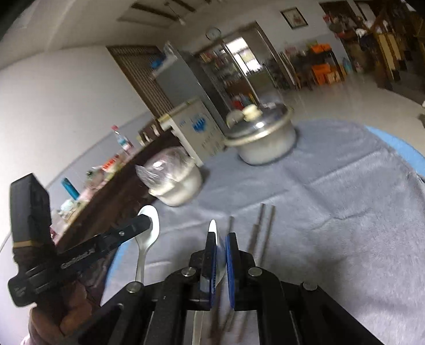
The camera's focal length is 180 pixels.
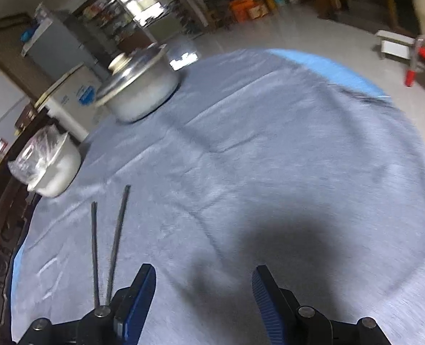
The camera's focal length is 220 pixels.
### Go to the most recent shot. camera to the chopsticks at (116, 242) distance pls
259 millimeters.

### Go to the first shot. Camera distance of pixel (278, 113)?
397 millimeters.

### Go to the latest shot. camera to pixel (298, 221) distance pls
173 millimeters.

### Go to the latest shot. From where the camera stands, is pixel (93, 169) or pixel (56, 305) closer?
Pixel (56, 305).

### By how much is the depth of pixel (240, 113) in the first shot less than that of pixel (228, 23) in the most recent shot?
929 millimeters.

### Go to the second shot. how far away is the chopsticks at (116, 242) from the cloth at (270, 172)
207 millimeters.

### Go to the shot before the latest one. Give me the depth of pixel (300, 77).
3388 millimeters.

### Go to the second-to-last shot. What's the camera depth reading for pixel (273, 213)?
302 millimeters.

